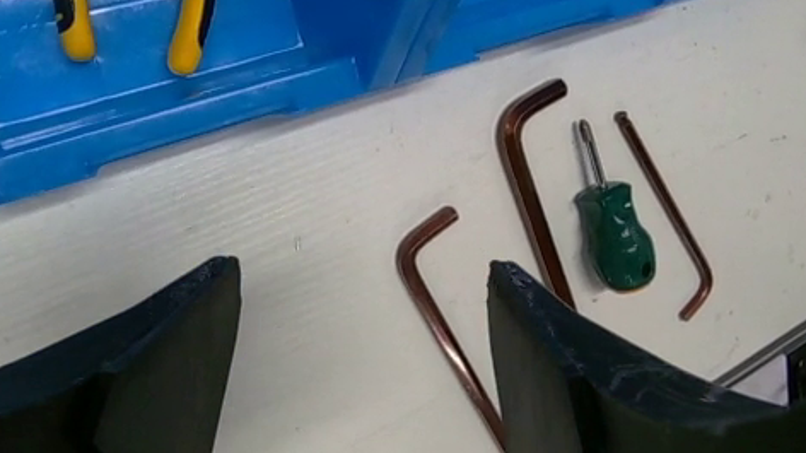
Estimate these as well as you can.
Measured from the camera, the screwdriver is 36.0 cm away.
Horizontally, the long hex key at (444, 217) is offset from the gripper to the right.
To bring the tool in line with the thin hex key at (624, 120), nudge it right.
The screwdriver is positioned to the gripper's right.
